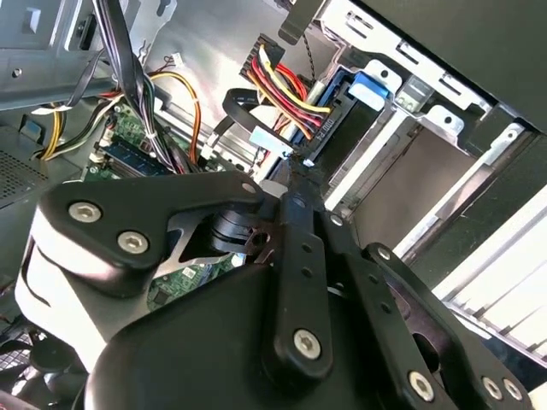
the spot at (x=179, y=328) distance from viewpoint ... 63 millimetres
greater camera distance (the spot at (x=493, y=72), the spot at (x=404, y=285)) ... the spot at (x=493, y=72)
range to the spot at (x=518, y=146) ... 141 millimetres
